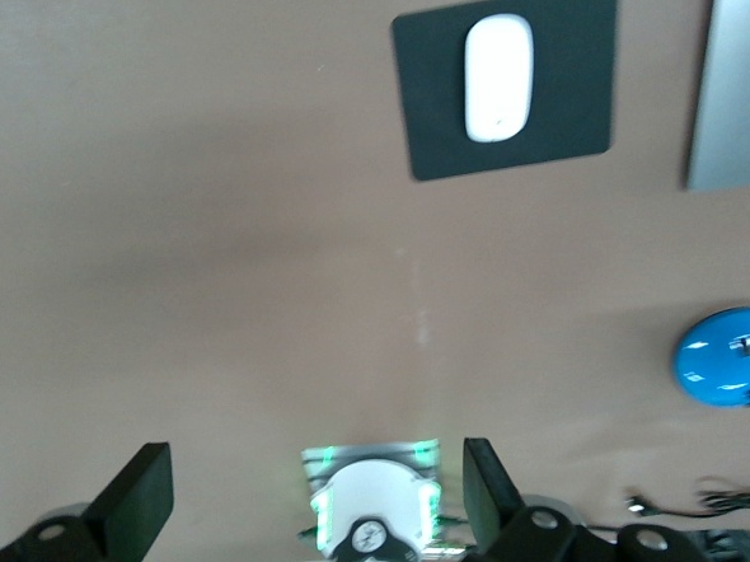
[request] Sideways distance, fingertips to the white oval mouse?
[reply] 148 mm right, approximately.
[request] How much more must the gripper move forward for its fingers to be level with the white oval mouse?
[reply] About 307 mm along the axis.
